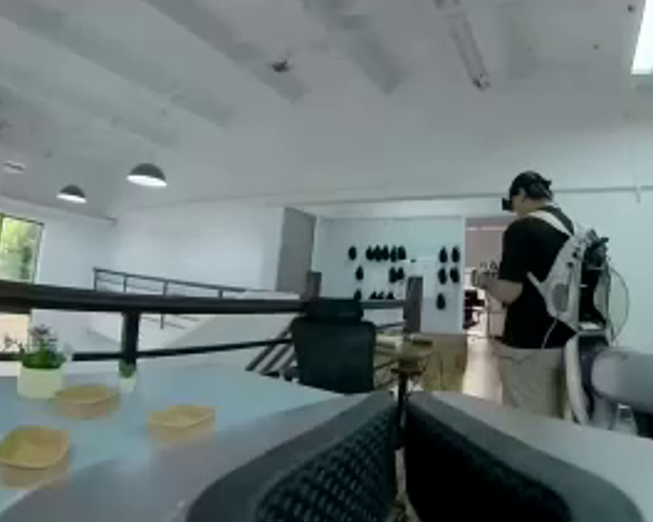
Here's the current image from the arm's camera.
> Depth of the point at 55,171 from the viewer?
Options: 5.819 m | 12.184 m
5.819 m
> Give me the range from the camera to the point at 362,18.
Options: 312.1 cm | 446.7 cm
312.1 cm
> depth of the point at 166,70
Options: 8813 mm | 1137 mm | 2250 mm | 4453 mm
4453 mm
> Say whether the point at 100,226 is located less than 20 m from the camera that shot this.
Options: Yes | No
Yes
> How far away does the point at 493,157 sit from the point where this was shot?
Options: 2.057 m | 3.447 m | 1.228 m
3.447 m
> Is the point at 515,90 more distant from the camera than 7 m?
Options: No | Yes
No
